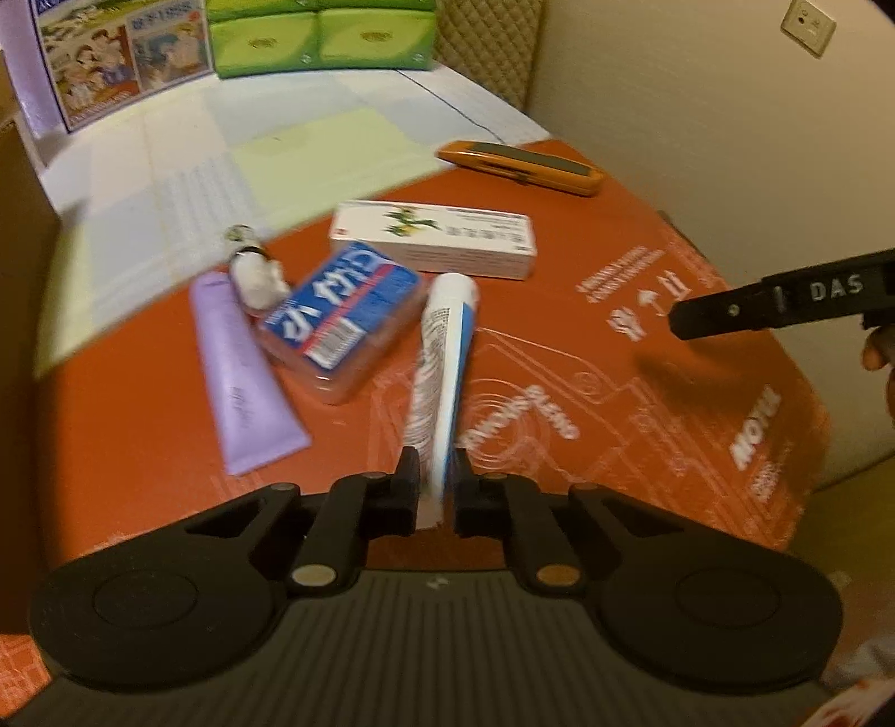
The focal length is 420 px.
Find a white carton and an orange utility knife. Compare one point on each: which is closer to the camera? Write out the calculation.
White carton: pixel (441, 238), depth ≈ 24.7 cm
Orange utility knife: pixel (519, 167), depth ≈ 31.8 cm
Comparison: 24.7 < 31.8
Answer: white carton
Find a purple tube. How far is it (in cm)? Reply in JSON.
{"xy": [241, 381], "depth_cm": 19.6}
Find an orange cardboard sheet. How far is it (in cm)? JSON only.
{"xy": [615, 403], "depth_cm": 23.3}
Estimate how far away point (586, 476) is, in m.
0.209
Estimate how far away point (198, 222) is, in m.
0.265
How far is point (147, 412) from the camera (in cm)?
19.4
